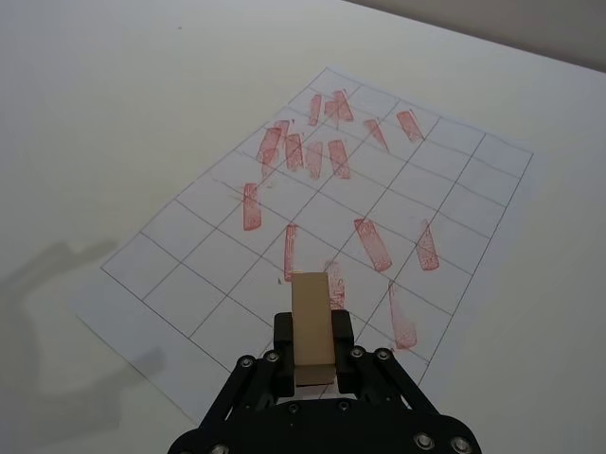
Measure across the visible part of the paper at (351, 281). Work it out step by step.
Actual size ~ 20.3 cm
Endpoints: (175, 197), (447, 327)
Size in pixels = sqrt((447 - 175)**2 + (327 - 197)**2) = 301 px
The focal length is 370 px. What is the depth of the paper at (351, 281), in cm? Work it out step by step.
Distance from the camera = focal length * actual size / size in pixels = 370 * 20.3 / 301 = 25.0 cm
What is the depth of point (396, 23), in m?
0.384
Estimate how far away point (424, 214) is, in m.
0.257
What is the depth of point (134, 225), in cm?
26.2
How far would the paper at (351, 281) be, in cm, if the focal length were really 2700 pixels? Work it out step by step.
Distance from the camera = focal length * actual size / size in pixels = 2700 * 20.3 / 301 = 182.1 cm
